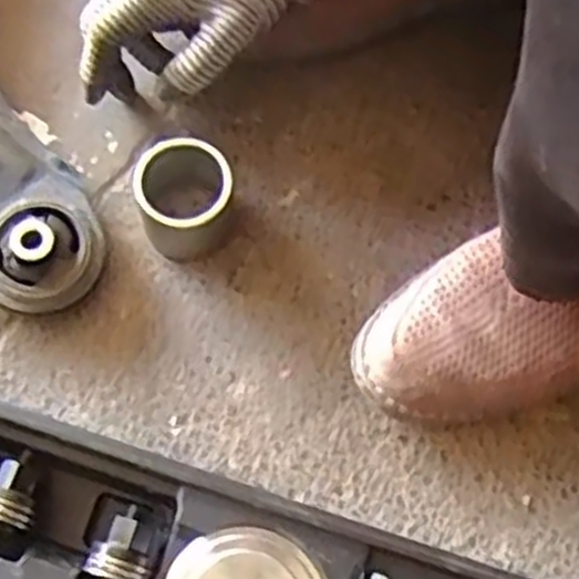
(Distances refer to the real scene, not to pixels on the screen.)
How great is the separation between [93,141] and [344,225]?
175mm

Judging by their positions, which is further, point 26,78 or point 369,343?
point 26,78

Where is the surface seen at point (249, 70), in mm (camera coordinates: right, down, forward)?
(-27, -146, 593)

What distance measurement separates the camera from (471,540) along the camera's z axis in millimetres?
511

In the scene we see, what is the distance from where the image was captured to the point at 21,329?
1.753 ft

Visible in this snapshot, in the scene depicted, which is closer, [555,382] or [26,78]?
[555,382]

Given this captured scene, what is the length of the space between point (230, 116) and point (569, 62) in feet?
1.491

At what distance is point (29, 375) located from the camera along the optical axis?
526 mm

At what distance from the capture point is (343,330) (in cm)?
54.9

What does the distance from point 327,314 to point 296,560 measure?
0.156 metres

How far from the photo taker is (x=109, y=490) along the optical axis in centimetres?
49.2

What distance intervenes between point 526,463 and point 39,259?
0.308m

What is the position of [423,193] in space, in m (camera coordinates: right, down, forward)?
(0.086, -0.063, 0.583)

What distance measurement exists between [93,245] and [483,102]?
286mm

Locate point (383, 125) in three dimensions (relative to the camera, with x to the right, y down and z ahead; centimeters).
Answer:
(6.1, -10.9, 59.3)

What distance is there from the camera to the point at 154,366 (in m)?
0.532

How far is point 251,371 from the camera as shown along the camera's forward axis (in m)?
0.536

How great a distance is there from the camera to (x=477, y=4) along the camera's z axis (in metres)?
0.627

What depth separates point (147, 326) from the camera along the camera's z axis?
21.27 inches

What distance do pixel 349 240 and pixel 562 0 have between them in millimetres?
413
